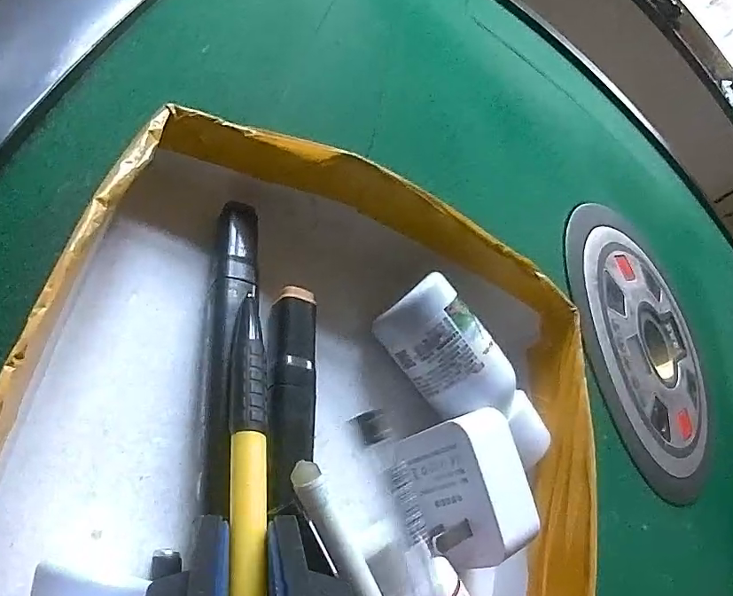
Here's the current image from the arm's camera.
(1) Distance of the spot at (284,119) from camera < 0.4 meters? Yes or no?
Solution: Yes.
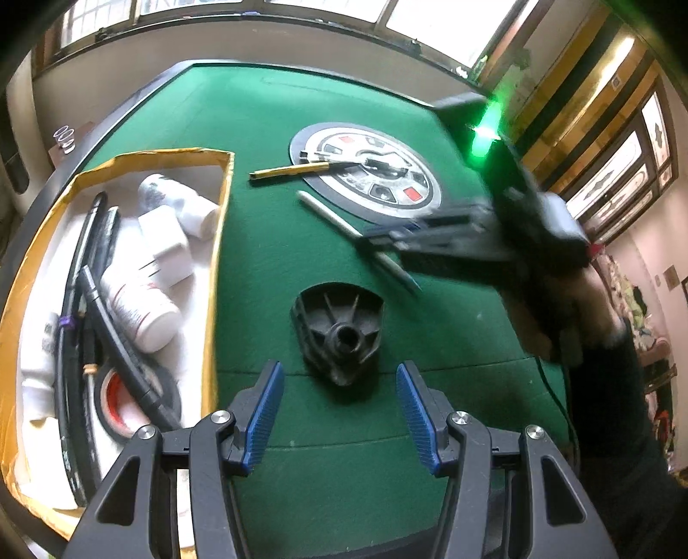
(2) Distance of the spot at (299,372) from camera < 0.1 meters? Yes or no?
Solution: No.
